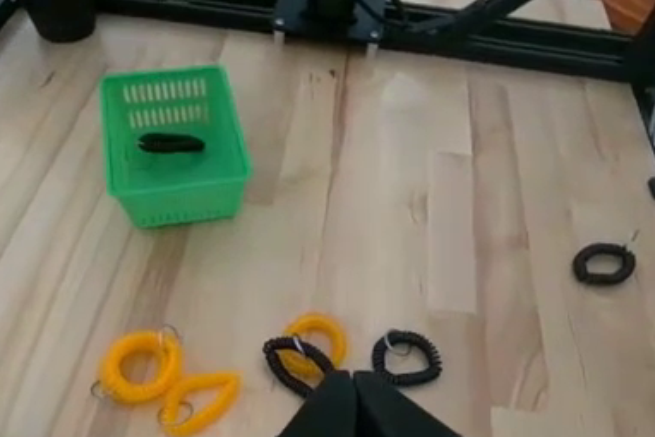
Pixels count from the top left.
> For the longest reach from an image edge to the green bin seen at [192, 197], should the arm enter from the left or right edge?
right
> To get rid of the green bin seen at [192, 197] with a single half-width crop, which side should I cut away, left or right?
left
